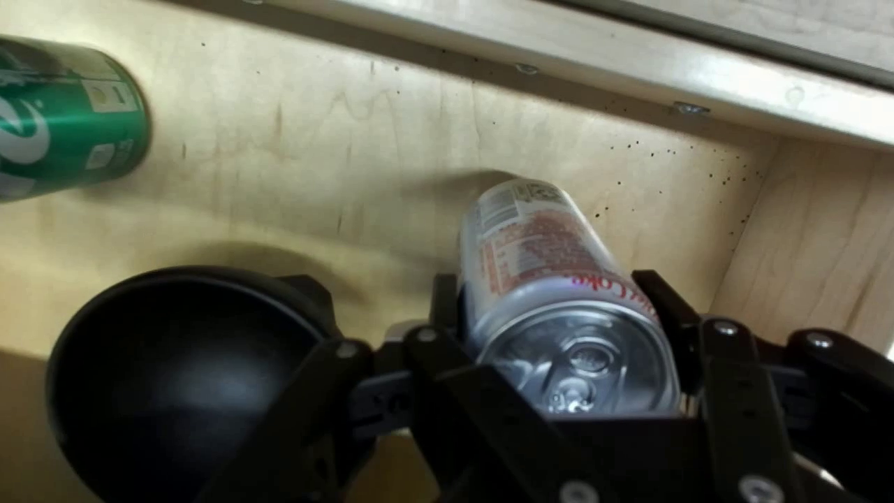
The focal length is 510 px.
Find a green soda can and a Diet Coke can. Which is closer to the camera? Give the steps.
Green soda can: at (73, 122), depth: about 17.5 cm
Diet Coke can: at (551, 244), depth: about 14.9 cm
Compare the depths: 14.9 < 17.5
Closer to the camera: Diet Coke can
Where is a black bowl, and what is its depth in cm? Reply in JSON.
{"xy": [160, 348], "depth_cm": 21.4}
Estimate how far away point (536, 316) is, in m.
0.127
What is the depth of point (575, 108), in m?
0.216
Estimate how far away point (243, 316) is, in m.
0.214
